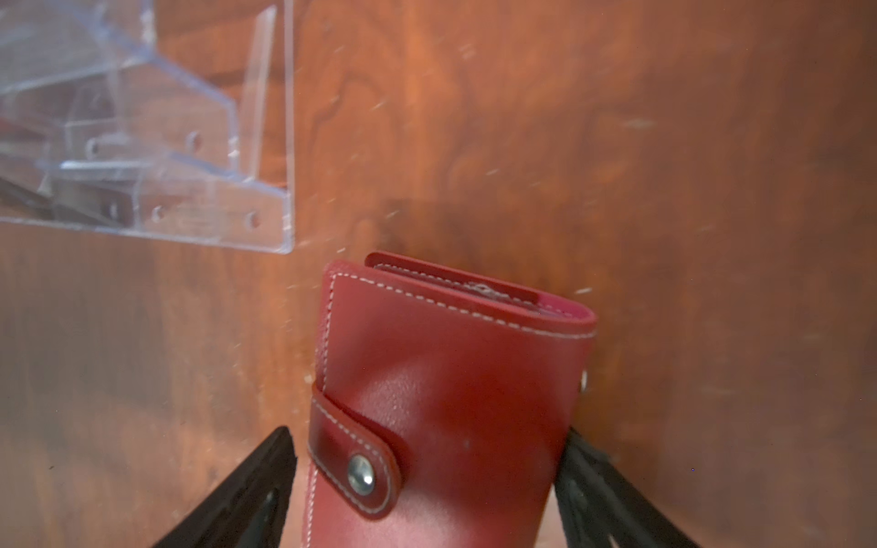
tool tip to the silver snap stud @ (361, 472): 1.9 cm.
